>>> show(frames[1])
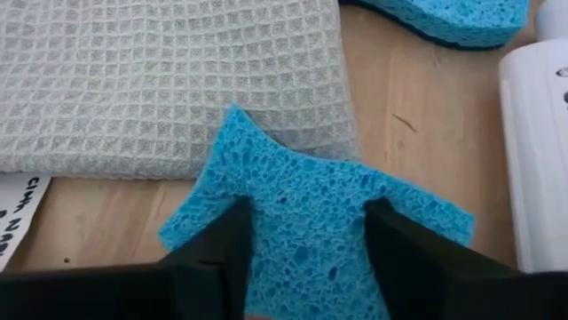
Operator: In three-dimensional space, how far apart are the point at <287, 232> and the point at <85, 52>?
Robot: Around 0.124 m, point to point.
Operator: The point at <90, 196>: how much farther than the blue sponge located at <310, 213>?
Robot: The point at <90, 196> is farther by 0.025 m.
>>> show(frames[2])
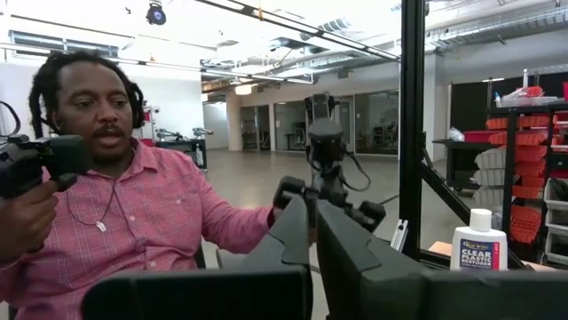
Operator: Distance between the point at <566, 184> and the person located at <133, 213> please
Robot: Straight line: 2.286 m.
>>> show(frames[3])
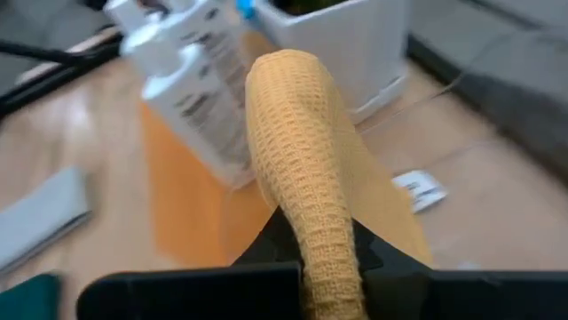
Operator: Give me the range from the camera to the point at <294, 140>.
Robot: 0.083 m, roughly.
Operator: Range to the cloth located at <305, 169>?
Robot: 0.079 m.
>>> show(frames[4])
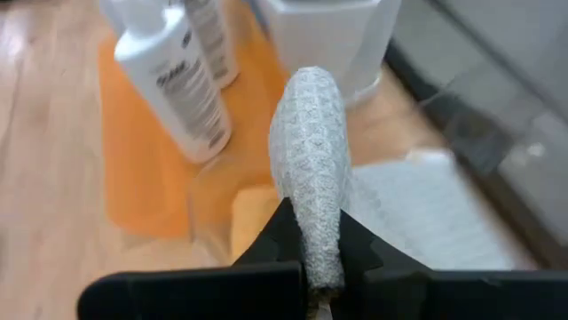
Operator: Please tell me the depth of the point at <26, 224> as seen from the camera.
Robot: The depth is 0.314 m.
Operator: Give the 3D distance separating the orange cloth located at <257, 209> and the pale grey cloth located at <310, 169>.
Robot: About 0.133 m.
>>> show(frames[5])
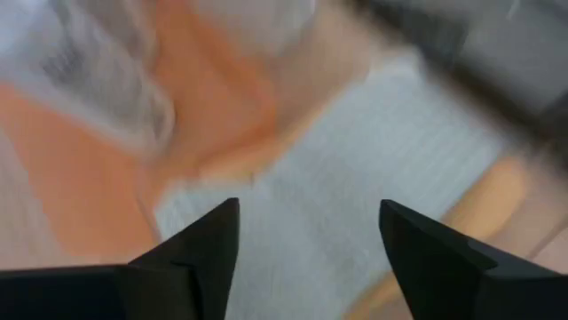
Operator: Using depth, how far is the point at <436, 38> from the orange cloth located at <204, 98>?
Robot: Looks like 0.246 m.
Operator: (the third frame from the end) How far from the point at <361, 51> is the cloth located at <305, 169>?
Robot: Roughly 0.208 m.
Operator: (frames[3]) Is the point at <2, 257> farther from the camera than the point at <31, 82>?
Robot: no
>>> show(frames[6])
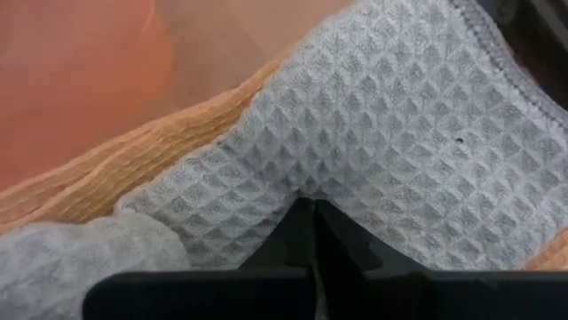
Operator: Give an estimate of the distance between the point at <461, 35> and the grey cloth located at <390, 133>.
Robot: Around 0.042 m, point to point.
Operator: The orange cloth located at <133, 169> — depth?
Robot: The depth is 0.098 m.
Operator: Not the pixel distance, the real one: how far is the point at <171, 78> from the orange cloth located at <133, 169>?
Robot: 0.052 m or so.
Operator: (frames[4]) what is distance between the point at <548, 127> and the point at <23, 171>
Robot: Around 0.622 m.
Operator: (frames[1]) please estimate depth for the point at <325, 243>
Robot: That's 0.097 m.
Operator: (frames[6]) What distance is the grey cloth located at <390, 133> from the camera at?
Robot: It's roughly 0.102 m from the lens.
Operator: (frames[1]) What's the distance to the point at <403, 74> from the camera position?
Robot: Maybe 0.152 m.
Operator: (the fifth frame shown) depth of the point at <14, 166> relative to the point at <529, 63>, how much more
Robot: Close to 0.067 m.
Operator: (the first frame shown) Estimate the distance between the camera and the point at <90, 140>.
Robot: 0.116 m from the camera.
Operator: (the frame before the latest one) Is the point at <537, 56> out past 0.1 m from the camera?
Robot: yes
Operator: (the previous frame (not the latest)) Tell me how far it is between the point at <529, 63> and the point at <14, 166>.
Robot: My estimate is 0.537 m.
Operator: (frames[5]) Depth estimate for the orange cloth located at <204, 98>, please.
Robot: The camera is 0.308 m from the orange cloth located at <204, 98>.
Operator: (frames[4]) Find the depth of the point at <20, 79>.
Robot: About 0.445 m.
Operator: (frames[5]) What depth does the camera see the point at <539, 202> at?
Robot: About 0.224 m.
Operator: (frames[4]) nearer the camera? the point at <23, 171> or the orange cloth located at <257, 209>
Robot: That's the orange cloth located at <257, 209>.
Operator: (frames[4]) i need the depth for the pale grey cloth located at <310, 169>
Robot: It's roughly 0.095 m from the lens.
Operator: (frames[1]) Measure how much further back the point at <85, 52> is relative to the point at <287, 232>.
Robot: That's about 0.033 m.
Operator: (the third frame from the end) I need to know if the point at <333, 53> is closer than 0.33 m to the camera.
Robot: yes
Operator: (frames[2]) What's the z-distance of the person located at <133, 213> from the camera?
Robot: It's 0.539 m away.
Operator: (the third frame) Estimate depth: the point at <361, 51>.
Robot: It's roughly 0.251 m from the lens.
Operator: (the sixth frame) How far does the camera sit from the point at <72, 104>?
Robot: It's about 0.127 m away.
